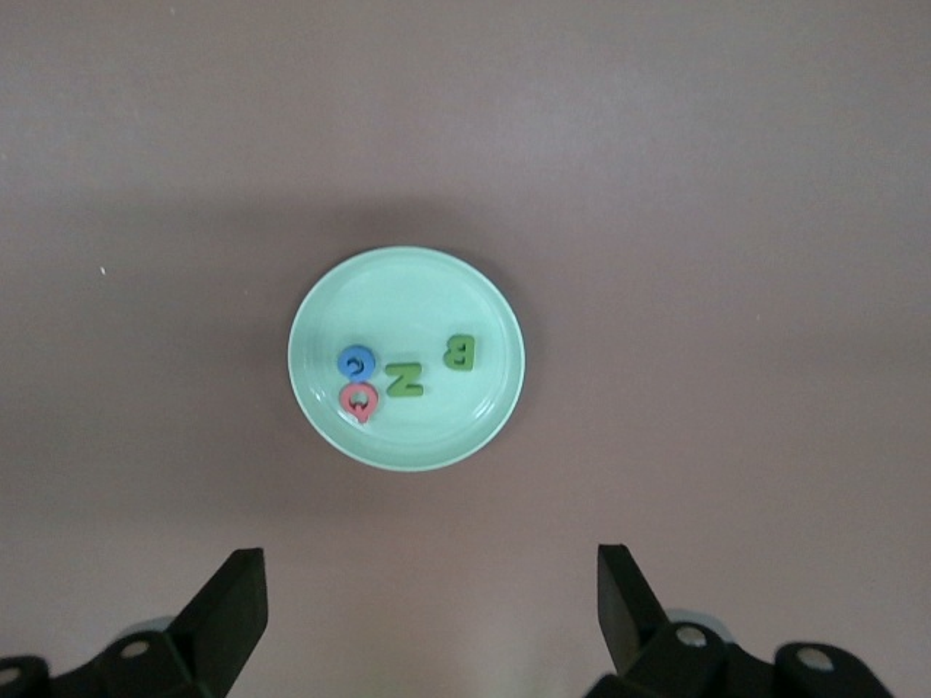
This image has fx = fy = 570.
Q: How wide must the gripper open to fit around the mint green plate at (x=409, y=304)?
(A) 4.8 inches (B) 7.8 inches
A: B
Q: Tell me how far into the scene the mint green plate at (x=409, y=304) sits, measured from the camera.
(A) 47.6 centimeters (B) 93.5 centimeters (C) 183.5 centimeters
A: A
